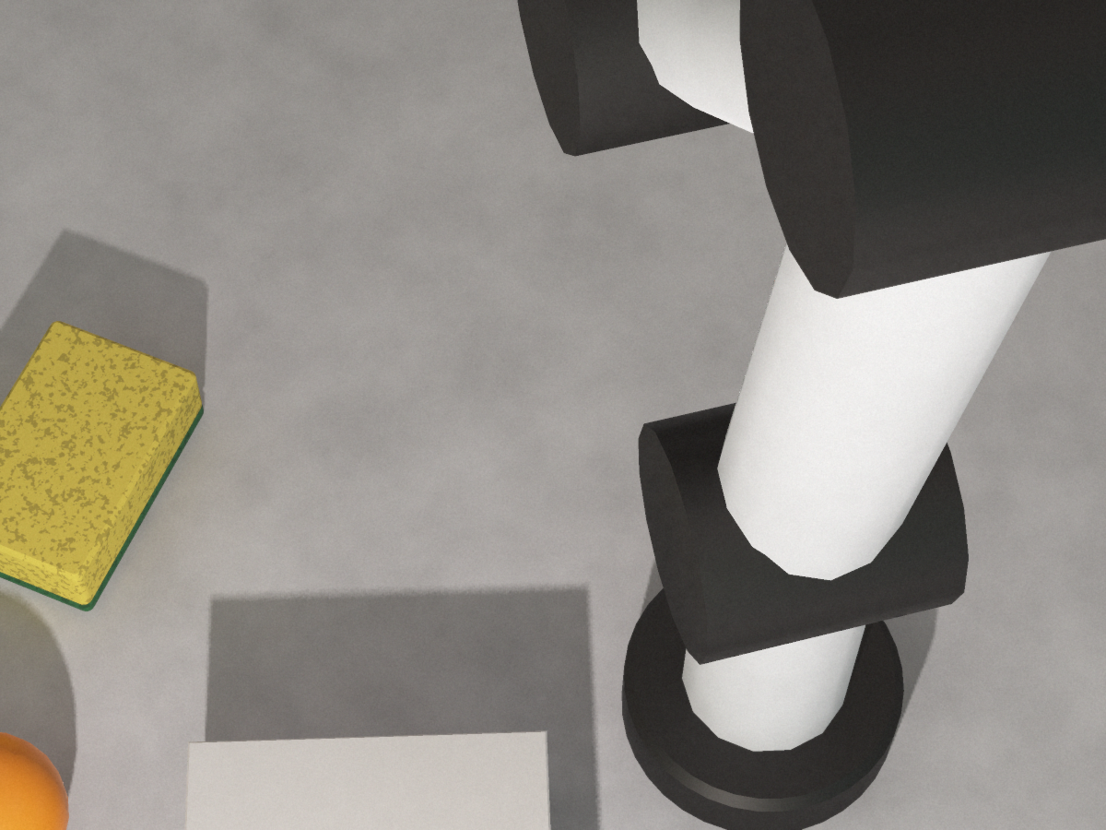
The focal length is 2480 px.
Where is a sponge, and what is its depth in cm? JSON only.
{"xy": [86, 458], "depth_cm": 108.3}
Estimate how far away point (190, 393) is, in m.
1.10
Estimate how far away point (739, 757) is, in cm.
101.7
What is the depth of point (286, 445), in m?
1.13
